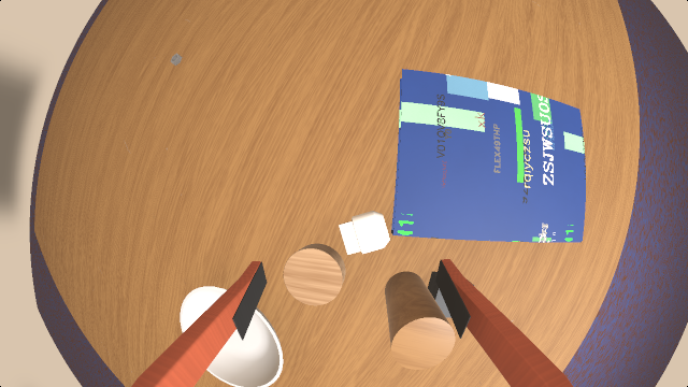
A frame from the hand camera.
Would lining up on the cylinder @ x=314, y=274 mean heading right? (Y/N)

N

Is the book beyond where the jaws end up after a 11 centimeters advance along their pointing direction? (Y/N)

N

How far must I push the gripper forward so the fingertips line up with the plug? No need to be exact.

5 centimeters

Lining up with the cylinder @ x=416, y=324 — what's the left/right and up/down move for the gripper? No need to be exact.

right: 3 centimeters, down: 1 centimeter

